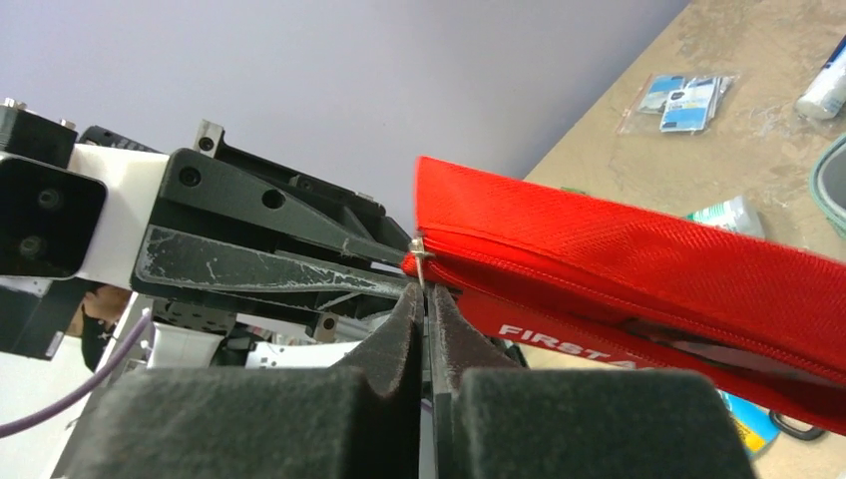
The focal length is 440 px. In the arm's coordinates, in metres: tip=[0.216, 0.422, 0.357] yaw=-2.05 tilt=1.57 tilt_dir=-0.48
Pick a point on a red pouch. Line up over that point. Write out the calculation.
Red pouch: at (598, 279)
Going straight down, the gripper lands at: (778, 451)
Gap right in the image ~ 0.046 m (as if seen from straight overhead; perspective puts the point's pixel left of the landing spot)
Gap up in the image ~ -0.006 m (as if seen from straight overhead; perspective puts the point's pixel above the landing spot)
Image right, in the arm's axes = (cos(yaw), sin(yaw)) = (cos(-2.05), sin(-2.05)) = (-0.461, -0.887)
Image up, in the arm's axes = (-sin(yaw), cos(yaw)) = (0.887, -0.461)
Move = gap right * image right + gap up * image up = 0.046 * (-0.461, -0.887) + (-0.006) * (0.887, -0.461) = (-0.027, -0.038) m
New position = tip + move = (0.216, 0.422) + (-0.027, -0.038) = (0.189, 0.384) m
Length of the move = sqrt((-0.027)**2 + (-0.038)**2) = 0.047 m
Lined up already (within 0.02 m)? 0.047 >= 0.02, so no
